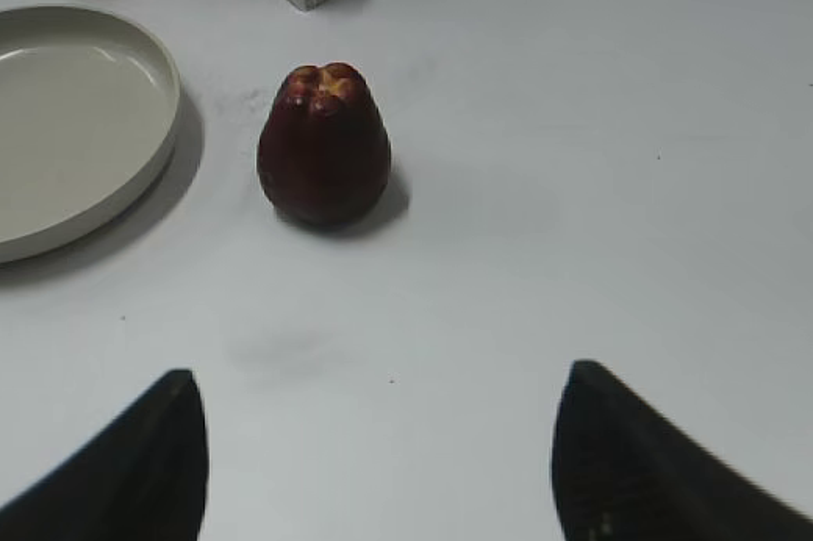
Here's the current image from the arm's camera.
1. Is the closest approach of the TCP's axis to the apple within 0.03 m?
Nope.
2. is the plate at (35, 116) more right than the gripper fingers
Nope.
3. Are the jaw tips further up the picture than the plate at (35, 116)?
Nope.
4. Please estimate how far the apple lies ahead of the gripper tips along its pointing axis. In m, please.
0.263 m.
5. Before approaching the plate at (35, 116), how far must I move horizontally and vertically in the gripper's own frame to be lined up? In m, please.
Left by 0.207 m, down by 0.038 m.
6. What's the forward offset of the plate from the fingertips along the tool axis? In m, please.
0.378 m.
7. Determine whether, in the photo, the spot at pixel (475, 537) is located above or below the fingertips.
Below.
